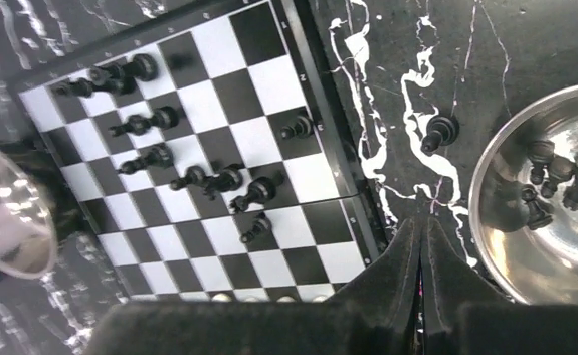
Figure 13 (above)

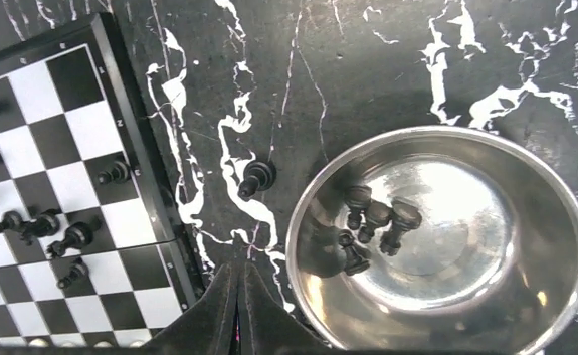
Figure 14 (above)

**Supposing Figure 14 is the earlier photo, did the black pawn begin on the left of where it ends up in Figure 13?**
yes

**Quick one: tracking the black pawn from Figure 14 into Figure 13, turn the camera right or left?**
right

